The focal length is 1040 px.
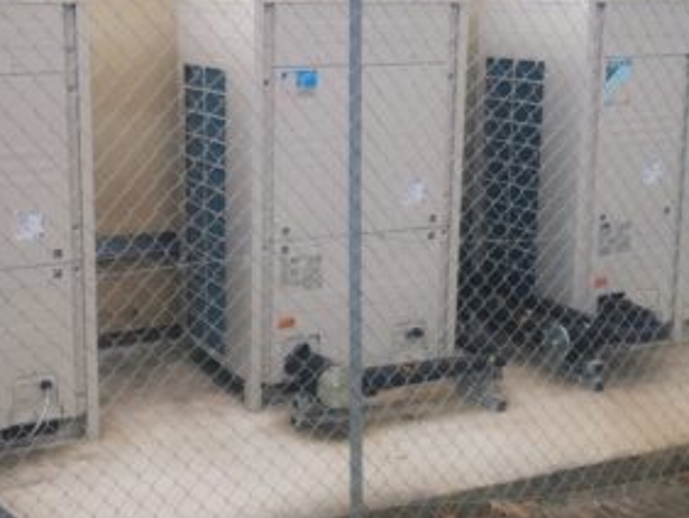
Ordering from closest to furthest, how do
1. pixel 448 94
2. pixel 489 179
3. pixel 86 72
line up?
pixel 86 72
pixel 448 94
pixel 489 179

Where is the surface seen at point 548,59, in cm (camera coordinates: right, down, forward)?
(142, -140, 738)

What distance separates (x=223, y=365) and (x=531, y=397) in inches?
78.5

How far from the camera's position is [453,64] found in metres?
6.62

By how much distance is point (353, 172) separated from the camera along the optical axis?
462 cm

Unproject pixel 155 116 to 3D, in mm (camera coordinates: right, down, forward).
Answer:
(-1377, -1039, 7430)

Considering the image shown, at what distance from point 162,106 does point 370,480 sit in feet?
10.9

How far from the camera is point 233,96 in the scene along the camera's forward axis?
6386 mm

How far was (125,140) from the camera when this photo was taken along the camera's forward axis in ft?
24.2

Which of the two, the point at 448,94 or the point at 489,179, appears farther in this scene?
the point at 489,179

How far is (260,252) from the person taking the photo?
627 cm

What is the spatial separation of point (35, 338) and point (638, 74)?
4.39 meters

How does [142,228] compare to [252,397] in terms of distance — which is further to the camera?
[142,228]

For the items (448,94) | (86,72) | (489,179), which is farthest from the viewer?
(489,179)

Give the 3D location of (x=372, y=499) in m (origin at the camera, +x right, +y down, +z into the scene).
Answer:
(0.13, 1.20, 5.25)

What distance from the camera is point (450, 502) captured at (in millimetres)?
5282

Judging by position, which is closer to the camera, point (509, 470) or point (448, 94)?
point (509, 470)

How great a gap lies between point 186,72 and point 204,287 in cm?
150

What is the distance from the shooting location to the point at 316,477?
5.53 meters

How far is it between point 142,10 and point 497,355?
3420 mm

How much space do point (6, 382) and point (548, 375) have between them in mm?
3558

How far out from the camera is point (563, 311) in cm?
739

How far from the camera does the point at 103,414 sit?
629 cm
